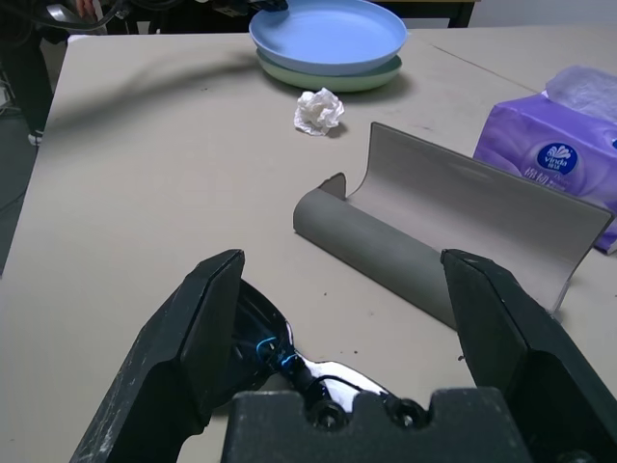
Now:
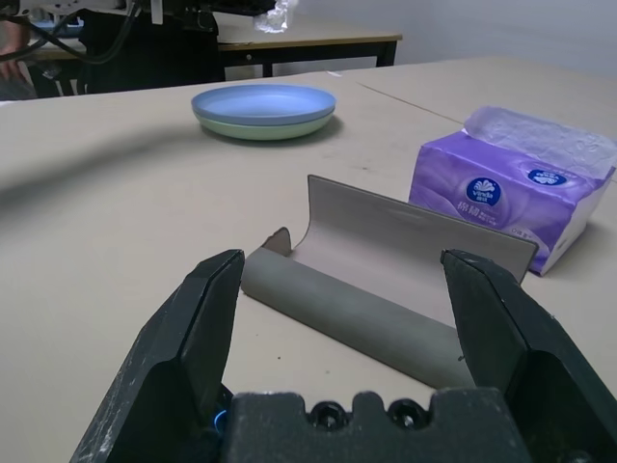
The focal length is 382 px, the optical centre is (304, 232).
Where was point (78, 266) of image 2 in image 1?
[142, 191]
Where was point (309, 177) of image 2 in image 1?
[373, 124]
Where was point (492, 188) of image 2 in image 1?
[567, 155]
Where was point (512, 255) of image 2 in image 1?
[581, 224]
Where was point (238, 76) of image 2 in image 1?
hidden
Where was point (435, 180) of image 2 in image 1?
[504, 143]
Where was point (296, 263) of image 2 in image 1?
[351, 208]
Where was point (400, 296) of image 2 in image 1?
hidden
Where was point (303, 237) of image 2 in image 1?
[359, 185]
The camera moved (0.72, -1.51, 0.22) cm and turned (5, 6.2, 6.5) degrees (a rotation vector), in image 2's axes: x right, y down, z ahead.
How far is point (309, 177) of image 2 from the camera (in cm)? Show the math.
In image 1: (373, 124)
Lens distortion: small
With the camera's turn undone = (373, 124) rotated by (-5, -6.2, -6.5) degrees = (320, 156)
Parallax in y = 156 - 177 = -21 px
Pixels from centre = 156 - 232 = -76 px
Depth = (focal length * move down - pixels from centre * move ahead) / parallax = (382 * (-1.51) - (-76) * 0.22) / (-21) = (-576.82 - (-16.72)) / (-21) = -560.1 / (-21) = 26.7 cm
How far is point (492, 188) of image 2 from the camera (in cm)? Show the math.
In image 1: (567, 155)
Lens distortion: small
With the camera's turn undone = (567, 155) rotated by (-5, -6.2, -6.5) degrees = (499, 168)
Parallax in y = 168 - 188 = -20 px
Pixels from centre = 168 - 232 = -64 px
Depth = (focal length * move down - pixels from centre * move ahead) / parallax = (382 * (-1.51) - (-64) * 0.22) / (-20) = (-576.82 - (-14.08)) / (-20) = -562.74 / (-20) = 28.1 cm
